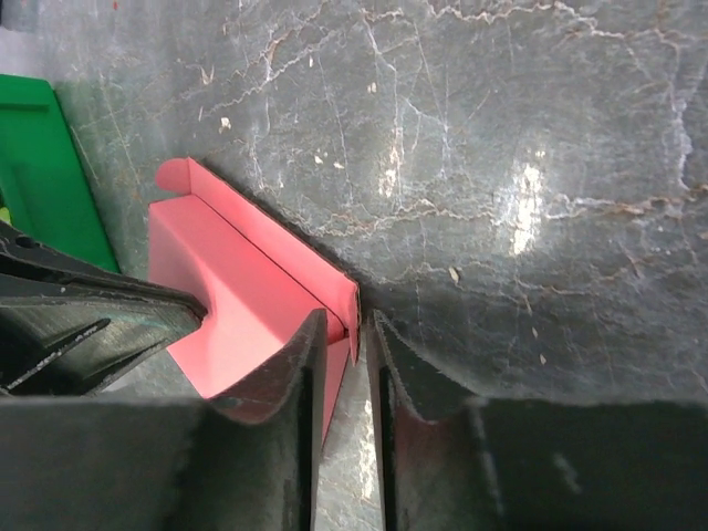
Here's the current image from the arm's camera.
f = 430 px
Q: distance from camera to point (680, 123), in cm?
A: 8.3 cm
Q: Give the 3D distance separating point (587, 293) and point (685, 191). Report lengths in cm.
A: 2.9 cm
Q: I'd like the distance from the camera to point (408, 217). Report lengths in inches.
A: 5.3 in
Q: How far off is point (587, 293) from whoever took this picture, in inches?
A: 4.0 in
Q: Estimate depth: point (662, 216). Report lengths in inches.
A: 3.5 in
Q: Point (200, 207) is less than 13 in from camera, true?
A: yes
